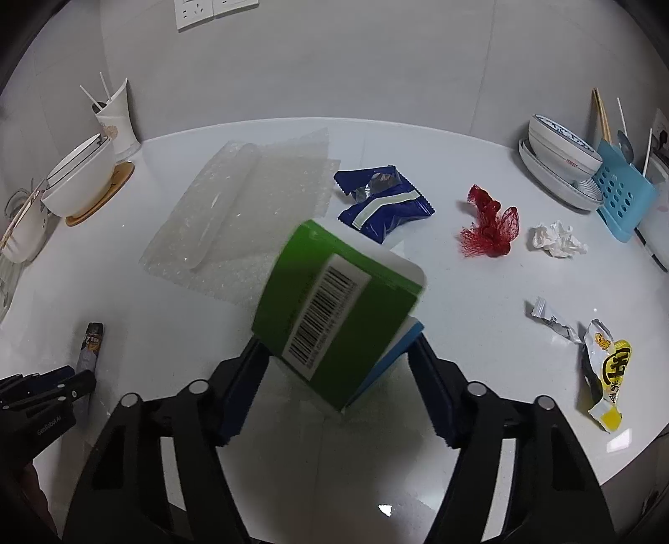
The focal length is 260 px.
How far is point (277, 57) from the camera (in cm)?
31.0
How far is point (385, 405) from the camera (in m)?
0.14
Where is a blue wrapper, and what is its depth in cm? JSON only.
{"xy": [386, 199], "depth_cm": 21.1}
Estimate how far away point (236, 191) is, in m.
0.27
